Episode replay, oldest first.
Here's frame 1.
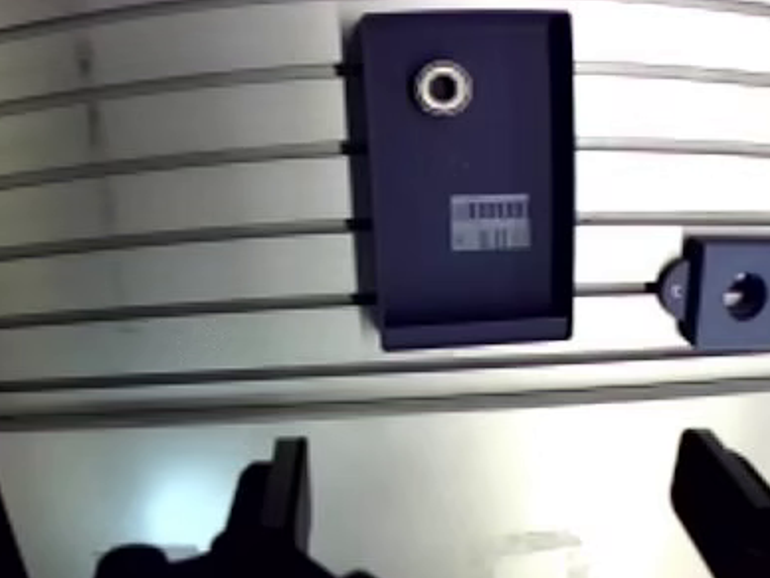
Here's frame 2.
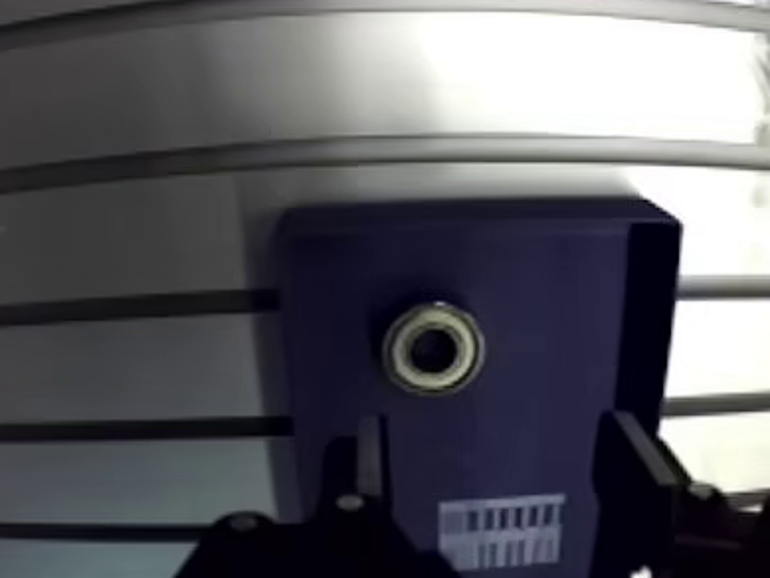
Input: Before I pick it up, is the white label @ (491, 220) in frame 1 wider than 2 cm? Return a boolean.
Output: true
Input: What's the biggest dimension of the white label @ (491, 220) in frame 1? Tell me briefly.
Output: I'd say 5.2 cm.
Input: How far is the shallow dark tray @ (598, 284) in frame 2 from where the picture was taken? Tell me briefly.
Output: Roughly 25.2 cm.
